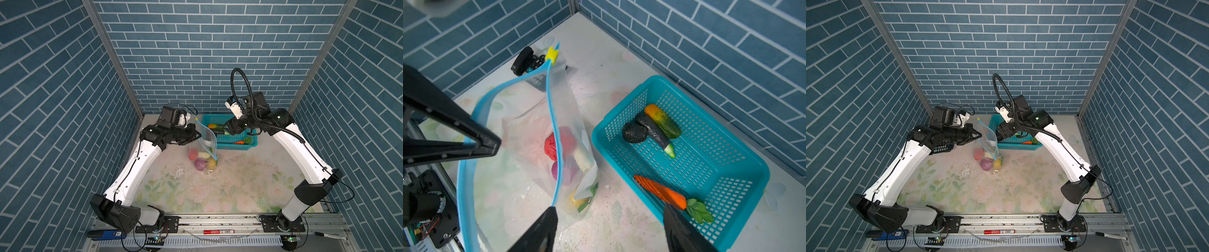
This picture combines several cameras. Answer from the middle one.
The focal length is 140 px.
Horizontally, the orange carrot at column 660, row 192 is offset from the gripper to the right.
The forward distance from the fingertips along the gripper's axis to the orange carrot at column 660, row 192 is 205 mm.
